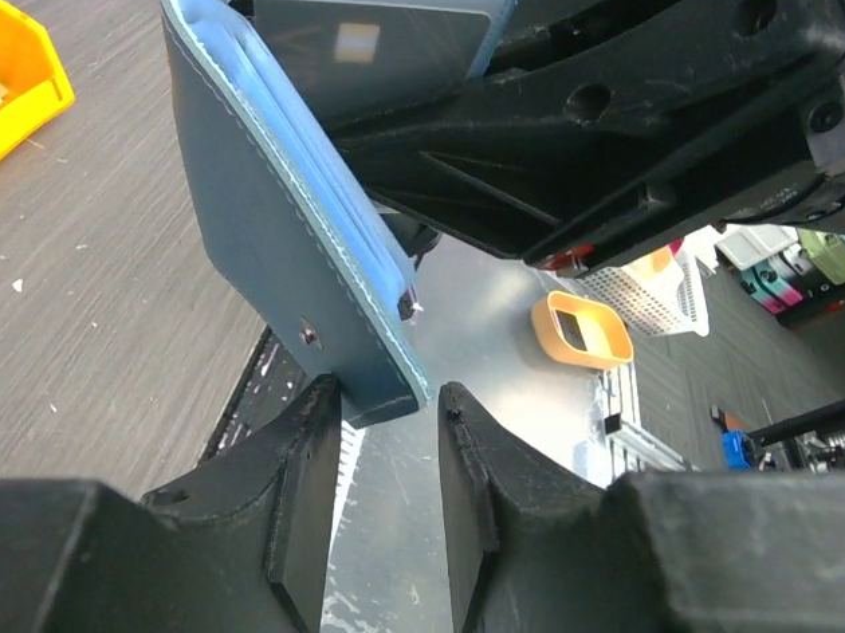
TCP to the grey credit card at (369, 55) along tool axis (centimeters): 5
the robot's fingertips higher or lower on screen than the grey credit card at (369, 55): lower
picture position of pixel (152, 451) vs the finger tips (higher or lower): lower
